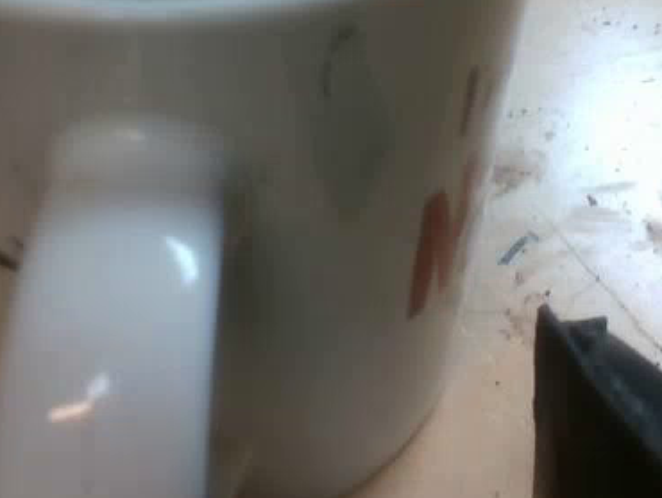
Pixel 562,43 or pixel 186,407: which one is nearer the camera?

pixel 186,407

Between pixel 163,153 and pixel 634,142, what's the distance?

14.8 cm

Pixel 163,153: less than 5 cm from camera? True or false?

false

